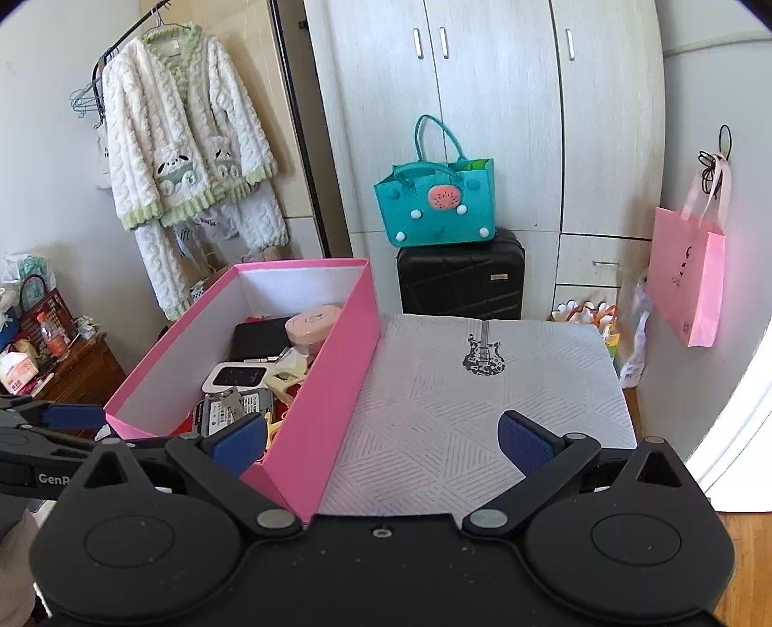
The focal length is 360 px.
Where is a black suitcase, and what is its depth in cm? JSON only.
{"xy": [475, 279], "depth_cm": 94.4}
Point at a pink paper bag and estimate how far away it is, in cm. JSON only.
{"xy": [684, 299], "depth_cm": 60.4}
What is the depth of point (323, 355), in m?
0.30
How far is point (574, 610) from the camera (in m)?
0.03
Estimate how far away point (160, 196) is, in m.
0.85
